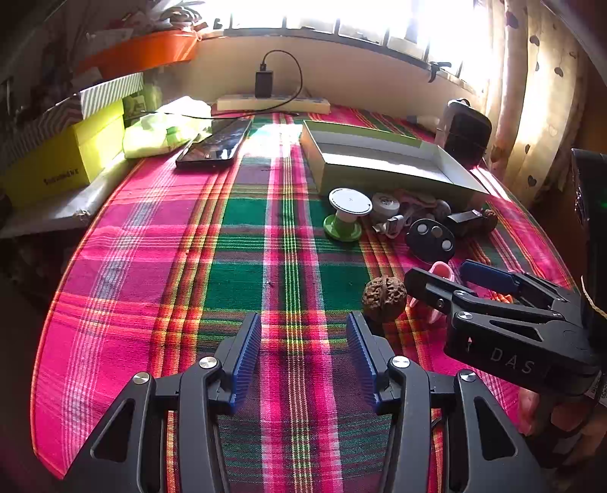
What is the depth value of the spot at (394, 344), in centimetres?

13.1 cm.

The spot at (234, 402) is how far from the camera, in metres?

0.063 m.

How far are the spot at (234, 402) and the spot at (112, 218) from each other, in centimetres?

22.0 cm.

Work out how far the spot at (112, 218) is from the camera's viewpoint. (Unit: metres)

0.174 m.

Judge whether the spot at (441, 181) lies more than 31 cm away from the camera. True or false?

False.

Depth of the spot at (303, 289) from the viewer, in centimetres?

15.3 cm.

